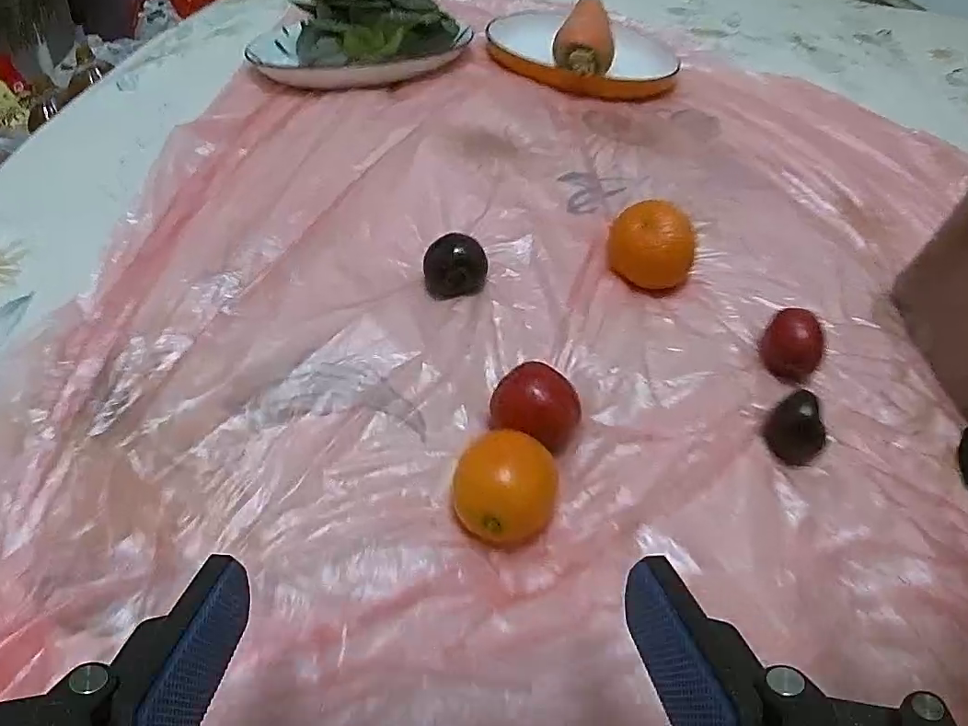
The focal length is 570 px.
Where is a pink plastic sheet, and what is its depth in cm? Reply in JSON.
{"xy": [264, 307], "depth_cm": 23.4}
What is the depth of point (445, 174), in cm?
28.7
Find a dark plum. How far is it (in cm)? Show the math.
Pixel: (455, 266)
Edges: (450, 232), (459, 297)
Span in the image = √((459 - 450)² + (297 - 232)²) = 66 px
Real span ≈ 2.9 cm
Depth = focal length · real span / span in the image = 570 · 2.9 / 66 = 25.0 cm
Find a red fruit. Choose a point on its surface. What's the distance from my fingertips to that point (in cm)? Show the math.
Where the fingertips would meet: at (431, 558), depth ≈ 13.1 cm
Red fruit: at (535, 406), depth ≈ 19.9 cm
Forward = object depth - fingertip depth = 19.9 - 13.1 = 6.8 cm
Right of the fingertips ≈ 3.7 cm
Down from the fingertips ≈ -3.6 cm
Straight-line distance = √(forward² + right² + down²) = √(6.8² + 3.7² + (-3.6)²) = 8.5 cm
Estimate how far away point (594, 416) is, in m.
0.214
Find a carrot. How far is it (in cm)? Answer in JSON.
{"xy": [583, 54], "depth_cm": 34.9}
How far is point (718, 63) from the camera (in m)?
0.428
